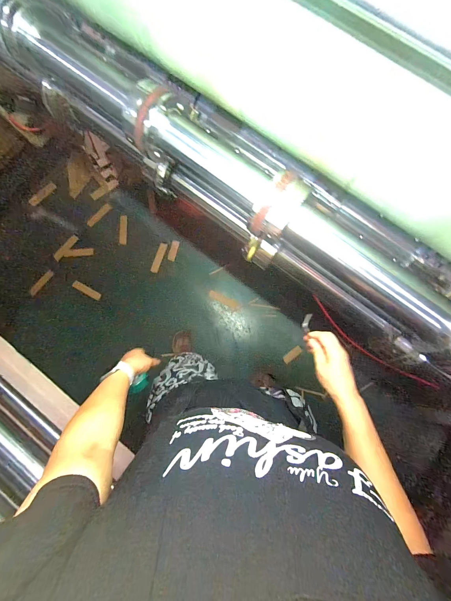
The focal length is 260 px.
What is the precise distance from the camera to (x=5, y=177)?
4.422ft

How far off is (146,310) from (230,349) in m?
0.514

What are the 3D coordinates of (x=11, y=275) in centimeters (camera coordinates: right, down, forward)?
(-110.1, -13.1, 131.7)

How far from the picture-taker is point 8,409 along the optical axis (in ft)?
2.235

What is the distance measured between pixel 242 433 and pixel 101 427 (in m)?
0.245

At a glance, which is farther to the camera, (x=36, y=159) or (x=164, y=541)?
(x=36, y=159)

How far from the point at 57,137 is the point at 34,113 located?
131 millimetres

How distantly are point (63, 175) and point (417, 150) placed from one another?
1652 millimetres

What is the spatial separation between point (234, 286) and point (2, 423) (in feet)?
3.589

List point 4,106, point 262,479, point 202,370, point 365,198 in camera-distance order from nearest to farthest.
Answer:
point 262,479 → point 365,198 → point 202,370 → point 4,106

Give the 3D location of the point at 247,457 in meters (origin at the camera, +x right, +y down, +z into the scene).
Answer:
(0.021, 0.146, 0.238)

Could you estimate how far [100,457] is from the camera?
0.341 metres

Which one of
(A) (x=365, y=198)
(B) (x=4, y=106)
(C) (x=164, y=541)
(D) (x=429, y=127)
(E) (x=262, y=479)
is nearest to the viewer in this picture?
(C) (x=164, y=541)

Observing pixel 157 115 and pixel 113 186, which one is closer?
pixel 157 115

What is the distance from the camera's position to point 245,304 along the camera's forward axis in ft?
4.731

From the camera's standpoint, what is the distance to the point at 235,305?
1.430 m

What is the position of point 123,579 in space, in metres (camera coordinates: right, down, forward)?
(-0.065, 0.179, 0.164)

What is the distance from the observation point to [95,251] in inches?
58.33

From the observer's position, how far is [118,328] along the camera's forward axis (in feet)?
4.743

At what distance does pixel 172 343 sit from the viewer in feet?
4.565

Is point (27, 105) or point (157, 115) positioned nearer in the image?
point (157, 115)

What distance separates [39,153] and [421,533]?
6.420ft

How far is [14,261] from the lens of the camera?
1349 mm
